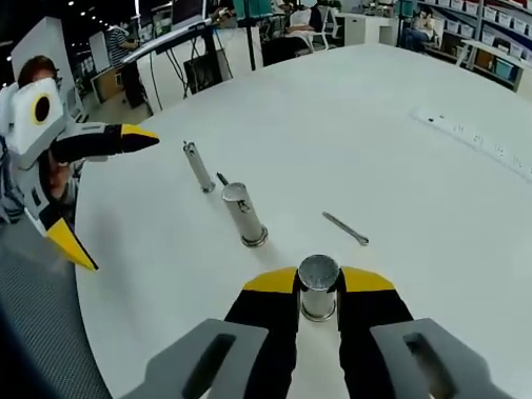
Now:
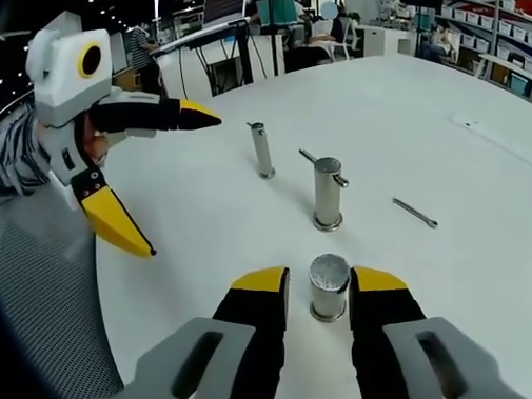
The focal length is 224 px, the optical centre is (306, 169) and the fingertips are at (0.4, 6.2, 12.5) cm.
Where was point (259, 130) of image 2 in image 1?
[191, 150]
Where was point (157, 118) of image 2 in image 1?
[104, 145]
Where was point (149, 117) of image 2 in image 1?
[97, 145]
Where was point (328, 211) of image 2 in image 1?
[251, 227]
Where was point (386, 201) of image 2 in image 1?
[317, 214]
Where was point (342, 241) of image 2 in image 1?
[264, 257]
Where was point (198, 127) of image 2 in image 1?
[140, 148]
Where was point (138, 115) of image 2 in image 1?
[89, 144]
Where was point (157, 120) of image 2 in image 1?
[105, 147]
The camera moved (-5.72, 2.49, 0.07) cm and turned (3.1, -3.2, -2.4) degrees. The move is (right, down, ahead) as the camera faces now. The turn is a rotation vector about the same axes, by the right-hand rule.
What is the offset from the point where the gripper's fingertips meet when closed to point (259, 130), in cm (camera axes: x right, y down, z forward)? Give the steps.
In image 1: (191, 150)
Lens distortion: too large to triangulate
Depth by eye ≈ 21.0 cm
Right of the camera ≈ -4.5 cm
Down from the camera ≈ -3.9 cm
Offset = (right, down, depth) − fingertips = (-4.5, -3.9, 21.0) − (0.4, 6.2, 12.5) = (-4.9, -10.1, 8.5) cm
Between the fingers? no
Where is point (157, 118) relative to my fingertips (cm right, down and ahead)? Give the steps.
In image 1: (104, 145)
Lens distortion: noticeable, but triangulation still works here
Without the rotation = (104, 145) rotated by (-3.1, 3.2, 2.4) degrees = (127, 150)
Disparity in y = 150 − 118 = 32 px
Pixels from centre = 150 − 169 = -19 px
Depth = (focal length × move down − pixels from centre × move ahead) ÷ disparity = (224 × 2.49 − (-19) × 0.07) ÷ 32 = (557.76 − (-1.33)) ÷ 32 = 559.09 ÷ 32 = 17.5 cm
Right of the camera ≈ -14.3 cm
Down from the camera ≈ -4.9 cm
Offset = (right, down, depth) − fingertips = (-14.3, -4.9, 17.5) − (0.4, 6.2, 12.5) = (-14.7, -11.1, 5.0) cm
Between the fingers? no
